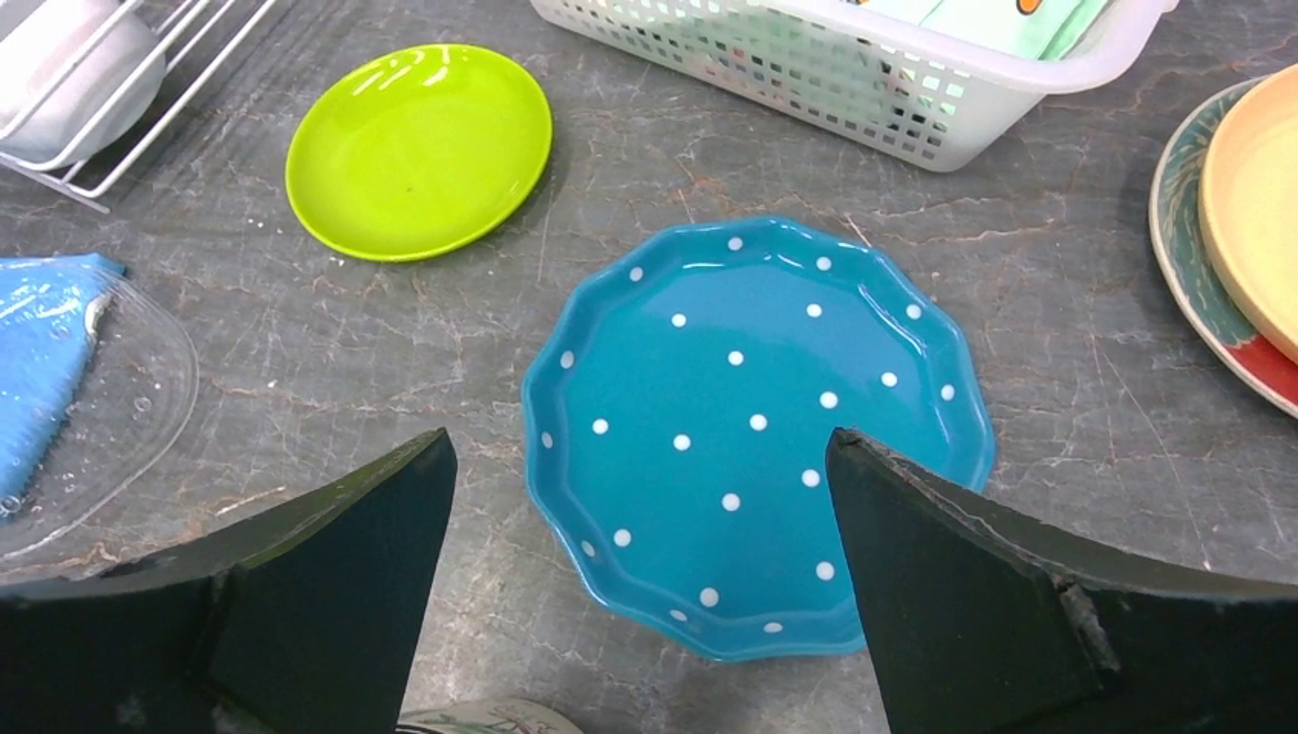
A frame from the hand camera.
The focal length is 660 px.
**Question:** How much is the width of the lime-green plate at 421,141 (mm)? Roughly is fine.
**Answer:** 150

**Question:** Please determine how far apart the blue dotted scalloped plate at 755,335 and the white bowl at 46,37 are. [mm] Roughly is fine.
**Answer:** 395

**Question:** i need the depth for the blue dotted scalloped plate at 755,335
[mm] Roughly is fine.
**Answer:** 310

